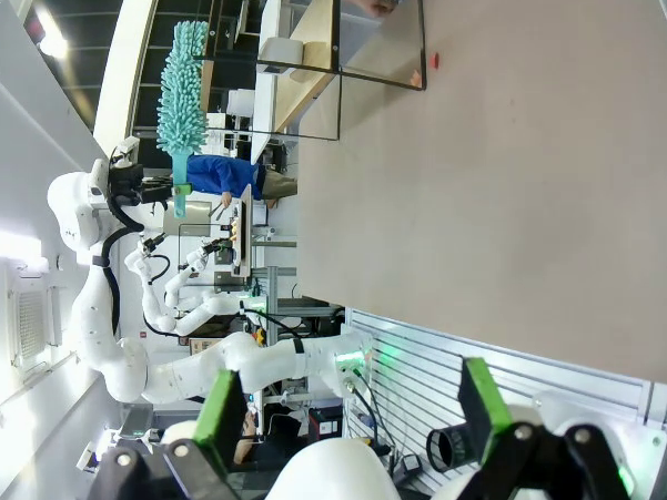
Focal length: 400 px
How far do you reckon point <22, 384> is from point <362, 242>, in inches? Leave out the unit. 112.9
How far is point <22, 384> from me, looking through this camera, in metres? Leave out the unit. 2.175
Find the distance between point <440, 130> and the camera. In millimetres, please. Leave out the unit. 562
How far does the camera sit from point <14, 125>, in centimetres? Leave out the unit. 207.1
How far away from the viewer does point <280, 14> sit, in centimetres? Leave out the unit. 234.0
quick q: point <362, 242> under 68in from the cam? Yes.
